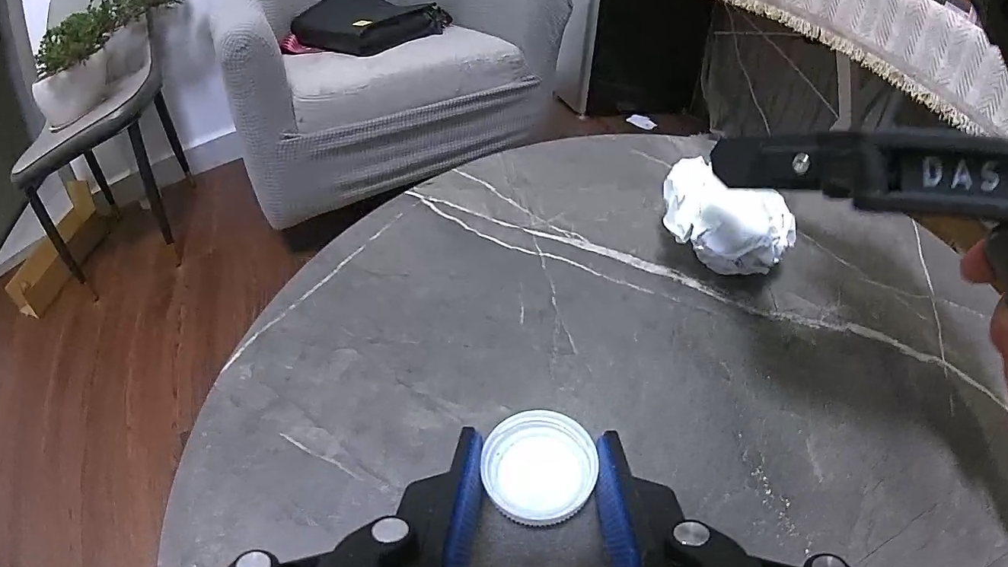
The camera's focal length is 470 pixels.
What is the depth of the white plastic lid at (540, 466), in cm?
12.7
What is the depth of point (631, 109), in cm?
145.3
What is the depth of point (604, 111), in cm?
142.0
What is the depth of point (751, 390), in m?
0.15
